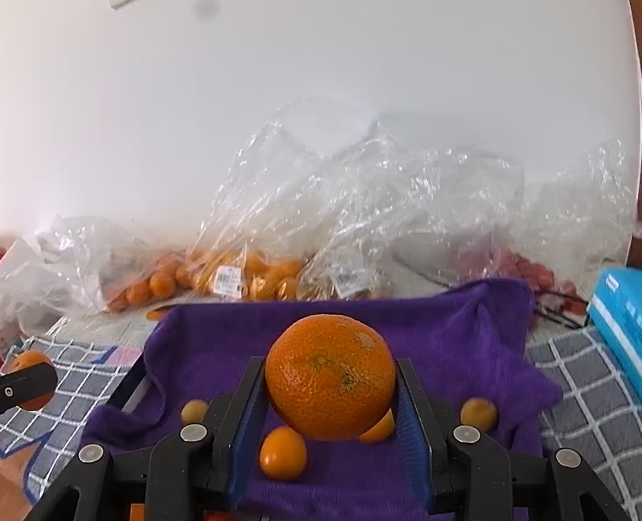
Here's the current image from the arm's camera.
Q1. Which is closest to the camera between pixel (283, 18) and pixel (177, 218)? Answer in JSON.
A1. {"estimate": "pixel (283, 18)"}

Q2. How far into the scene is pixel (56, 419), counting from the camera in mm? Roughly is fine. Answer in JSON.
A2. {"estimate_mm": 262}

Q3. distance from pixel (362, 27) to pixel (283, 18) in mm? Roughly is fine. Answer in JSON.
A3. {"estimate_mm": 105}

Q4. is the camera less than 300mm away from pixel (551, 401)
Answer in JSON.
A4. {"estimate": true}

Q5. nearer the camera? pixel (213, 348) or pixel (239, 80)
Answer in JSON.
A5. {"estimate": "pixel (213, 348)"}

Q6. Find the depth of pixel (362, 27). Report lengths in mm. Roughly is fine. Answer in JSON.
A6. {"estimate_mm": 380}

